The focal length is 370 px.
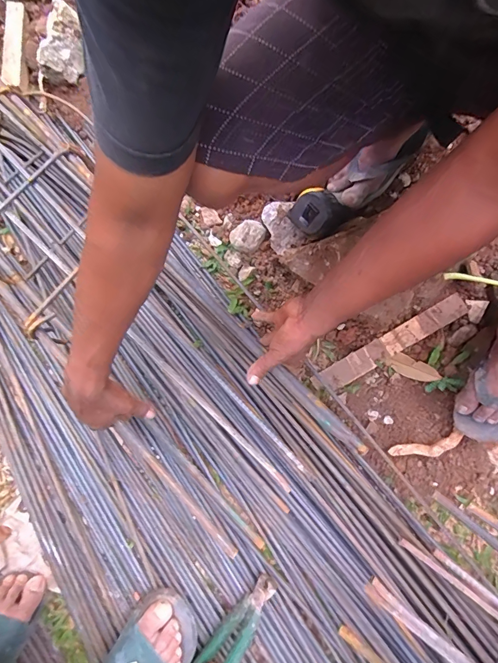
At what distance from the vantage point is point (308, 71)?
1.111ft

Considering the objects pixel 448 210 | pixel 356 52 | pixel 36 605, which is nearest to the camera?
pixel 448 210

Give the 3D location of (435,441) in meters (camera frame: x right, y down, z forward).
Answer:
(0.315, 0.186, 0.623)

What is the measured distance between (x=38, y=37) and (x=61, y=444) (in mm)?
829

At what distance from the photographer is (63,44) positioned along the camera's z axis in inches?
28.20

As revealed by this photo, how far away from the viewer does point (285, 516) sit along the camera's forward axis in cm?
57.0

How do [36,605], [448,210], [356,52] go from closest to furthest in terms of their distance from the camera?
1. [448,210]
2. [356,52]
3. [36,605]

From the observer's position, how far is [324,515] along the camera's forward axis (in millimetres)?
566

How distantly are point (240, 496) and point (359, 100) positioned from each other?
1.801ft

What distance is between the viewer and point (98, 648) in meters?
0.545

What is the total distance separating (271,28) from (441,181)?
0.205m

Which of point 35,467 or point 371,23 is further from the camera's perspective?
point 35,467

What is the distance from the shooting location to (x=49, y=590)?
584mm

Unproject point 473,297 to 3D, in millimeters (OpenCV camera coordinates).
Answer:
(392, -60, 648)

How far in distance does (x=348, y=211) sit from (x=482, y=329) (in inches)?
11.74

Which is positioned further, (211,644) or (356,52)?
(211,644)

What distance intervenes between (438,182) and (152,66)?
23.5 cm

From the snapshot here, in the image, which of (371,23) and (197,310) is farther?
(197,310)

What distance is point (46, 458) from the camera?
2.036 feet

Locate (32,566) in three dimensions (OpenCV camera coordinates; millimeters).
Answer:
(-353, 384, 594)

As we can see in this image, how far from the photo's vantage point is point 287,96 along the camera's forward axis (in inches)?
13.36

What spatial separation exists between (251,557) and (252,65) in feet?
2.091

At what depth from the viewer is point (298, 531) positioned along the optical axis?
56.7 centimetres
